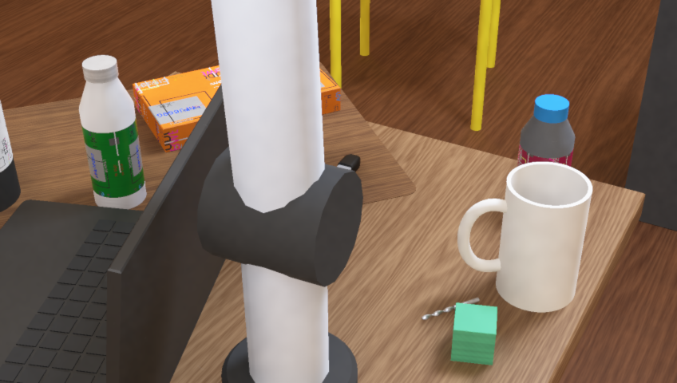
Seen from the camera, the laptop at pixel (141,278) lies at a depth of 562 mm.
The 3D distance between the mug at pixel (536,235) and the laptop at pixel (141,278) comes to 325 mm.
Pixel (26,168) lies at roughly 972 mm from the camera.
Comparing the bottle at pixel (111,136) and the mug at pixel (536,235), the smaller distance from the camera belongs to the mug.
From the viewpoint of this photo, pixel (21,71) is 2838 mm away.
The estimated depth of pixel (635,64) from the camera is 2851 mm.
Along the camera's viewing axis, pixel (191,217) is 661 mm out.
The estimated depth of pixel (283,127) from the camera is 539 mm.
